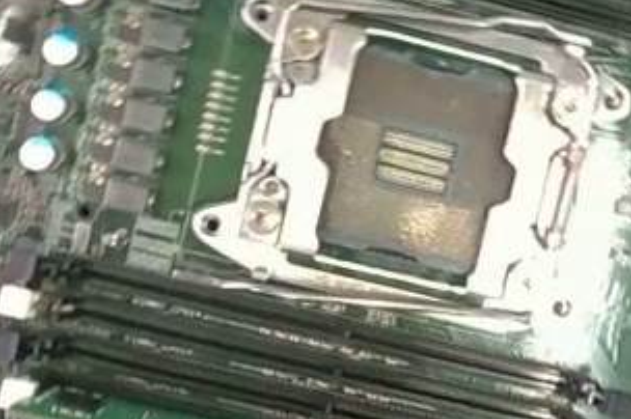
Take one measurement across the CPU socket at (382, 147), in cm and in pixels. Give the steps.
Real span ~ 8.3 cm
Endpoints: (256, 122), (575, 186)
Span in pixels = sqrt((575 - 256)**2 + (186 - 122)**2) = 325 px
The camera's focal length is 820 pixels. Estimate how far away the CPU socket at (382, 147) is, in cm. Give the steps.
Distance = focal length * real span / span in pixels = 820 * 8.3 / 325 = 20.9 cm
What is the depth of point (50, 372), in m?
0.207
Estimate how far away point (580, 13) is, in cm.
20.7
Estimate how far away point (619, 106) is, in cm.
21.4
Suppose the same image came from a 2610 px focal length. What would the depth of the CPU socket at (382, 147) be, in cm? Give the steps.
Distance = focal length * real span / span in pixels = 2610 * 8.3 / 325 = 66.7 cm
